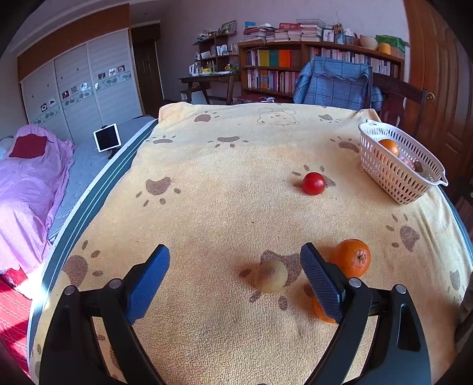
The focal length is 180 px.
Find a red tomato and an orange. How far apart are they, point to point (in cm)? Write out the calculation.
Red tomato: at (314, 182), depth ~ 21.3 cm
Orange: at (352, 254), depth ~ 12.7 cm
Gap across the image ~ 6.7 cm
Depth gap = 21.3 - 12.7 = 8.6 cm
Distance = sqrt(gap across the image**2 + depth gap**2) = sqrt(6.7**2 + 8.6**2) = 10.9 cm
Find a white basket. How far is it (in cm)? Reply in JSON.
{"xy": [385, 175], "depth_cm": 19.7}
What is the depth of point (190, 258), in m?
0.17
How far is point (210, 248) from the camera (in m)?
0.18
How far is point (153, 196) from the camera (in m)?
0.24
